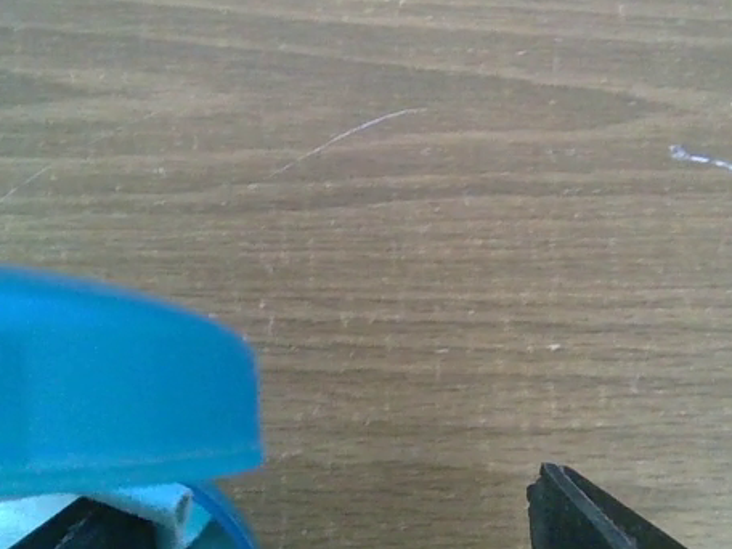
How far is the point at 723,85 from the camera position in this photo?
0.122 meters

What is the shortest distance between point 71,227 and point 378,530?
0.074m

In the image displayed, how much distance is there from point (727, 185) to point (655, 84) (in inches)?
0.91

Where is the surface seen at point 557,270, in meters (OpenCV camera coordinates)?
(0.034, -0.001, 0.114)

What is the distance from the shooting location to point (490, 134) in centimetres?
11.7

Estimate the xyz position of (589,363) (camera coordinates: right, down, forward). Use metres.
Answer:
(0.039, 0.016, 0.111)

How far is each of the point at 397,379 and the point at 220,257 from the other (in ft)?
0.122

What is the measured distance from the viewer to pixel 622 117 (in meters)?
0.119

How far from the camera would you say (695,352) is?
113mm

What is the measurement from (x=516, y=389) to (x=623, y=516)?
35 mm

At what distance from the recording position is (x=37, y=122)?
0.360 ft

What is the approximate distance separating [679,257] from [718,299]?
1.0 centimetres

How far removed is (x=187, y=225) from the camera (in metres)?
0.109

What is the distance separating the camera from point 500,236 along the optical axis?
0.114 metres

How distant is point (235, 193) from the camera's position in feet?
0.363

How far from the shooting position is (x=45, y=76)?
0.111 m

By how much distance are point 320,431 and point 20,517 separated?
0.163 ft

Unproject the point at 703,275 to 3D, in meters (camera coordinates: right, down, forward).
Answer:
(0.061, 0.000, 0.116)
